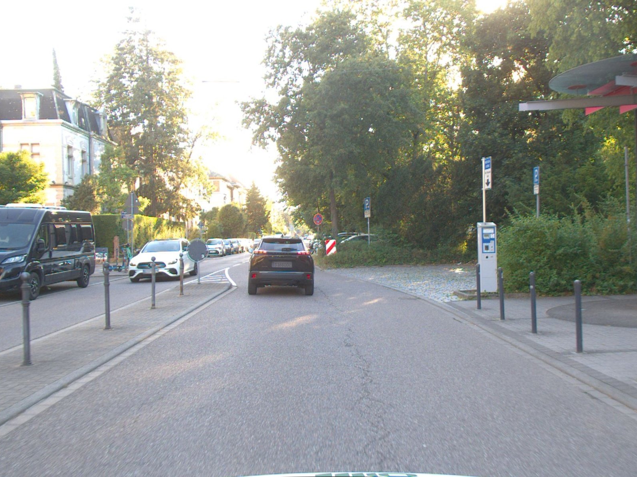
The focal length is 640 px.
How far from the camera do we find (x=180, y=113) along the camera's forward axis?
6351 centimetres

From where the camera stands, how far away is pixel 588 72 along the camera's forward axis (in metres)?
12.8

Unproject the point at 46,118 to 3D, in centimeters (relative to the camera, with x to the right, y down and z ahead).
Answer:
(-2154, -907, 5140)

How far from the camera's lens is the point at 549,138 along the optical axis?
2908cm

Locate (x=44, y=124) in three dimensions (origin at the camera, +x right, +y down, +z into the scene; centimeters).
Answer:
(-2160, -858, 5112)

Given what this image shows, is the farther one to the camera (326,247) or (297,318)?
(326,247)

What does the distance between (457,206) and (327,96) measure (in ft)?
27.1

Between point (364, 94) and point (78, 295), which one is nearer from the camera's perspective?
point (78, 295)

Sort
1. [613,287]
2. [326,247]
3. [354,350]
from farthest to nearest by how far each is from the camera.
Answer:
[326,247], [613,287], [354,350]

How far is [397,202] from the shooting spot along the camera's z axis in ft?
105

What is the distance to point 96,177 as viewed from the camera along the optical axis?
5418 cm

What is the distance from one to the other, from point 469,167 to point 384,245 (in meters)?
6.09

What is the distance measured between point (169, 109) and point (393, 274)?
4214 centimetres

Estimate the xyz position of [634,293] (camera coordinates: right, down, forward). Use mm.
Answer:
(7394, 1220, 14916)

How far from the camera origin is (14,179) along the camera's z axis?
30.0 m

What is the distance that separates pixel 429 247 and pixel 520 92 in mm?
8534

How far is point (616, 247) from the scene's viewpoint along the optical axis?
15765 mm

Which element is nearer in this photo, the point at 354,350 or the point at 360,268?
the point at 354,350

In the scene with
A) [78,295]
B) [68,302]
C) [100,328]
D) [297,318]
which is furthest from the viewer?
[78,295]

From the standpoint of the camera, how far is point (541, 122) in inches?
1108

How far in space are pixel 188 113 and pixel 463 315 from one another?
58.6m

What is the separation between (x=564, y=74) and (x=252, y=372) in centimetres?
821

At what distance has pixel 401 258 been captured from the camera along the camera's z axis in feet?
105
